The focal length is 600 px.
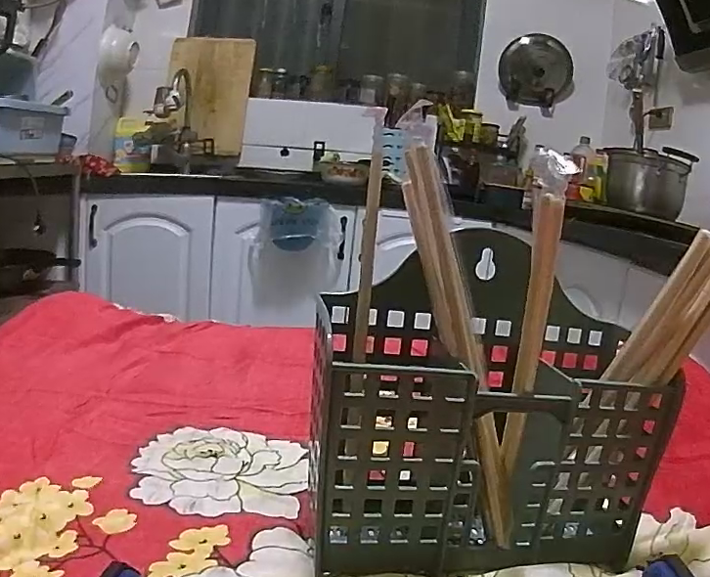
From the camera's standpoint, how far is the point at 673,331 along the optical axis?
264mm

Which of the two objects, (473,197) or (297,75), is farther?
(297,75)

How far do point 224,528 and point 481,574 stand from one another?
0.13m

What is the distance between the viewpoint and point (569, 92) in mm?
2234

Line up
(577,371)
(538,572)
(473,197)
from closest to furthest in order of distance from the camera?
(538,572) → (577,371) → (473,197)

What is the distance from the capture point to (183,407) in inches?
16.88

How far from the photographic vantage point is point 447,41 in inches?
91.17

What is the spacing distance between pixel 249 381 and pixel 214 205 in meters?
1.32

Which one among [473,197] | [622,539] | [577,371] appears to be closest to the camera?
[622,539]

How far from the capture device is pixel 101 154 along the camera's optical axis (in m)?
2.06

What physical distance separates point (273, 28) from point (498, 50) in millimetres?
905

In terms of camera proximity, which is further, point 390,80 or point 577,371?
point 390,80

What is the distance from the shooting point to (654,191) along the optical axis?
1376 mm

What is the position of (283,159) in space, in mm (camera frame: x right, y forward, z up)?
(-274, 2271, 498)

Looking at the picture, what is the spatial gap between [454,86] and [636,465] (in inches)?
86.96

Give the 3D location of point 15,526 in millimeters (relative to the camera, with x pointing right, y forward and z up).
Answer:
(-179, 258, -114)

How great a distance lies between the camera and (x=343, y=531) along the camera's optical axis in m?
0.26

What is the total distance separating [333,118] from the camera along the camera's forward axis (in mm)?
2258

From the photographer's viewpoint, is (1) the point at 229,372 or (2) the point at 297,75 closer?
(1) the point at 229,372

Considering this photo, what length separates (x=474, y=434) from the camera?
25.8 cm

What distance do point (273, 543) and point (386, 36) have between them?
2368 millimetres

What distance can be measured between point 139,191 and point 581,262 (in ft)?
4.10

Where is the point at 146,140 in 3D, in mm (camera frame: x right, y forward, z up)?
(-751, 2067, 561)
